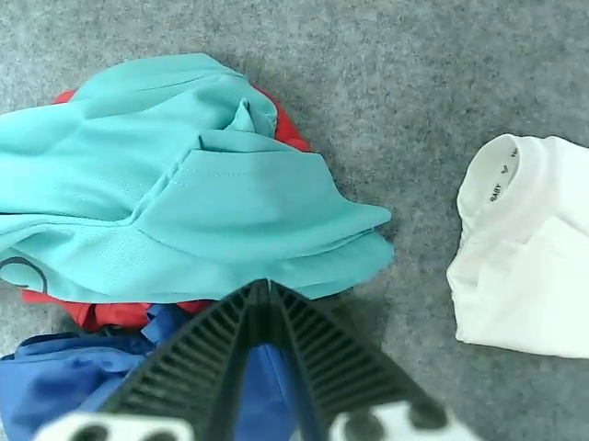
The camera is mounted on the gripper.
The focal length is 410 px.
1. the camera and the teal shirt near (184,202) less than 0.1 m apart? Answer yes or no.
no
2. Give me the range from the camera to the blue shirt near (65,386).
0.240 m
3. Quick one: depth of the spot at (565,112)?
0.266 m
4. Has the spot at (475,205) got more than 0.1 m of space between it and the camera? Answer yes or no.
yes
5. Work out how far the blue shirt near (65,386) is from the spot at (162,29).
0.233 m
